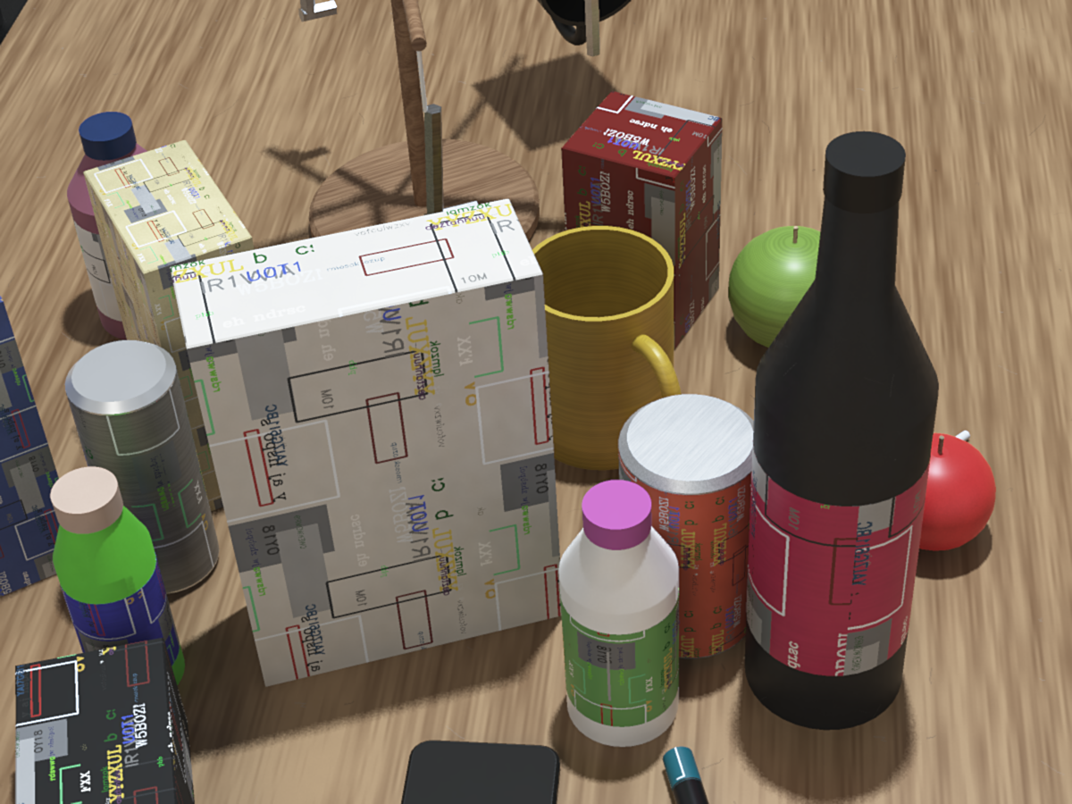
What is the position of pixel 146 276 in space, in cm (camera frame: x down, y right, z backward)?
(-6.0, -18.7, -88.9)

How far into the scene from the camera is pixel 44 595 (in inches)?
37.84

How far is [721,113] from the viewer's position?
1260 millimetres

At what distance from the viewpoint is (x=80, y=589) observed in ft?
2.78

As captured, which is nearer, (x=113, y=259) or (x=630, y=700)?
(x=630, y=700)

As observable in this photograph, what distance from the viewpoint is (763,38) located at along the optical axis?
52.31 inches

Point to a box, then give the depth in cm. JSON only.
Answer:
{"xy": [381, 435], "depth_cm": 82.1}

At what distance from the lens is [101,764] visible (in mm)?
799

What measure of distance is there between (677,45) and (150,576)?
64.1 cm

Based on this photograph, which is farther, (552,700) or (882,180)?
(552,700)

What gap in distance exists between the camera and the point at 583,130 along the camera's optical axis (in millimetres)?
1034

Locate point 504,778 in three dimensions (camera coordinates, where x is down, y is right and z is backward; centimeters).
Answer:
(17.3, -1.5, -85.0)

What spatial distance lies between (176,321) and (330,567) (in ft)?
0.49

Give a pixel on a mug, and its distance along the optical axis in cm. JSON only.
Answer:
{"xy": [608, 348], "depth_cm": 95.1}

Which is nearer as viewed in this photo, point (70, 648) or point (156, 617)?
point (156, 617)

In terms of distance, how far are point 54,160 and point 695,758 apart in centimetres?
65.5

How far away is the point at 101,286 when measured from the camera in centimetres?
108.9

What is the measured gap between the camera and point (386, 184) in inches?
47.03

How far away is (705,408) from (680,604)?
0.10 m
